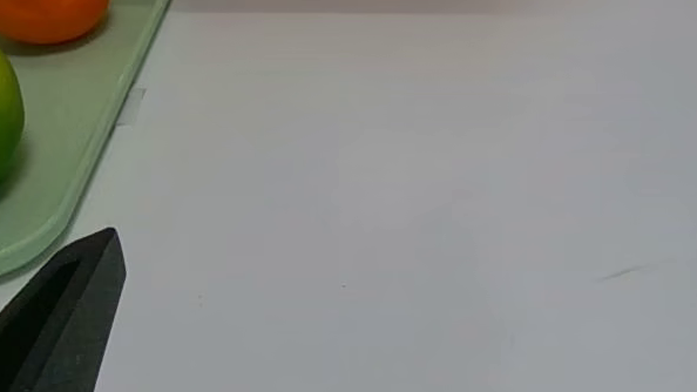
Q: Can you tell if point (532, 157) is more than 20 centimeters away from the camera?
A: Yes.
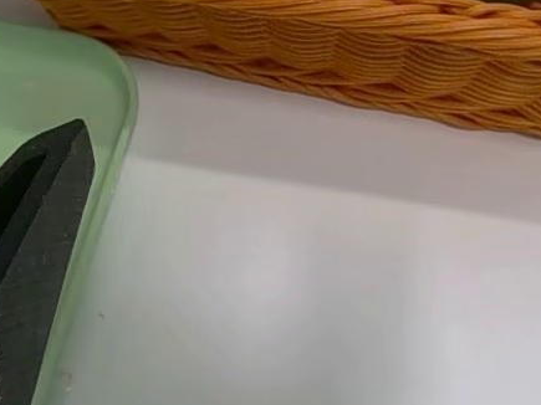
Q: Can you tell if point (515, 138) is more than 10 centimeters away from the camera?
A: Yes.
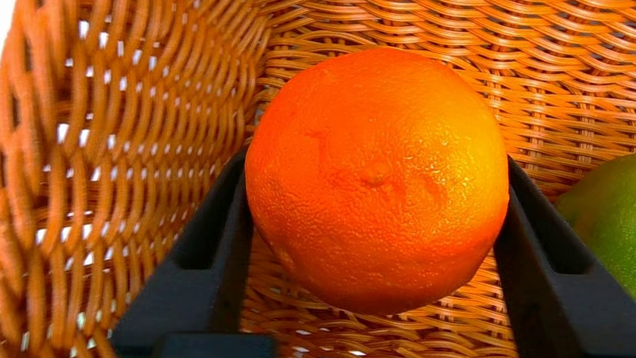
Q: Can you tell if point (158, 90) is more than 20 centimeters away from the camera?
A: No.
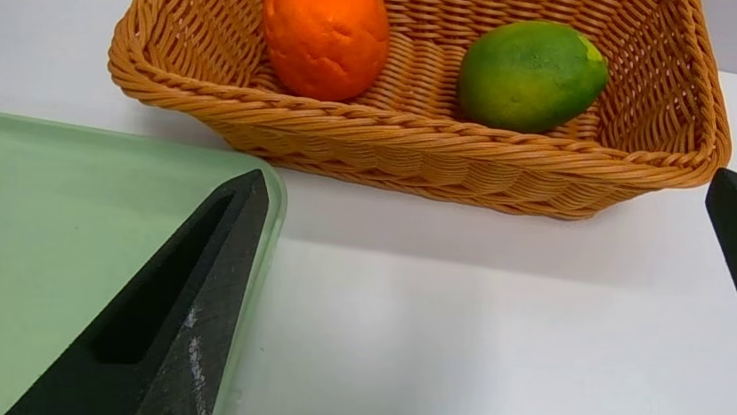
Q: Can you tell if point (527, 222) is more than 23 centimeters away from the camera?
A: Yes.
